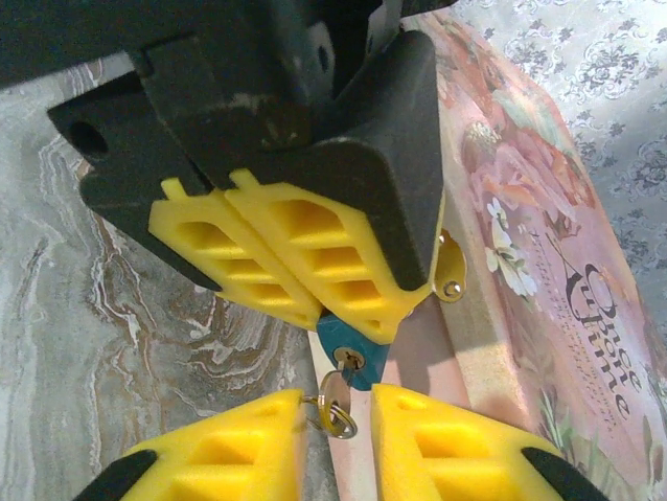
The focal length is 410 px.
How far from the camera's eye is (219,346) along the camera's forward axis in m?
0.153

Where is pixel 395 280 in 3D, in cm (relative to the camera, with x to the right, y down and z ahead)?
(1.1, 0.5, 7.2)

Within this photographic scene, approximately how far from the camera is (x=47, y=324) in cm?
12.1

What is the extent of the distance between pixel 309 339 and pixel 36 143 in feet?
0.409

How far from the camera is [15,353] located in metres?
0.114

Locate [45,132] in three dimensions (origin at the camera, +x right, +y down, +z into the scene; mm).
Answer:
(-100, -41, 141)

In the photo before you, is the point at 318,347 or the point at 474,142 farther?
the point at 318,347

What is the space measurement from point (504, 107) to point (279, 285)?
0.156 meters

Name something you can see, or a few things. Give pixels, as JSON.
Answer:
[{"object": "loose key ring", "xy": [339, 418]}]

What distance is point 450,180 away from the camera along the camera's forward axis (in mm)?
127

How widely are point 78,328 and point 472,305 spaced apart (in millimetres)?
119

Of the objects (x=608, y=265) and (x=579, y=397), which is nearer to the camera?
(x=579, y=397)

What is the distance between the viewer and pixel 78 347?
0.407ft

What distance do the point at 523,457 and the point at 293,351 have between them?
12.1 cm

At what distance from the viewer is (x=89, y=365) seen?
4.89 inches

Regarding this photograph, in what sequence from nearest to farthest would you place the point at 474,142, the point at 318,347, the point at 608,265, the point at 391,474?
the point at 391,474 < the point at 474,142 < the point at 318,347 < the point at 608,265

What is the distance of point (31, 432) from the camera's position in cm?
11.0

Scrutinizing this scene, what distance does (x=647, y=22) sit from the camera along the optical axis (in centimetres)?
35.9
